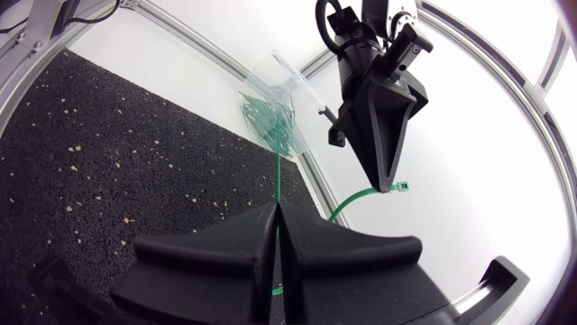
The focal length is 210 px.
In the comparison between the point at x=291, y=219 and the point at x=163, y=190, the closer to the camera is the point at x=291, y=219.
From the camera, the point at x=451, y=176 is more distant than the point at x=389, y=38 by 22.7cm.
Relative to the camera, the point at x=358, y=8 sits at a depth of 61.8cm.
The point at x=398, y=118 lies at a distance from the point at x=352, y=10 of about 14.7cm.
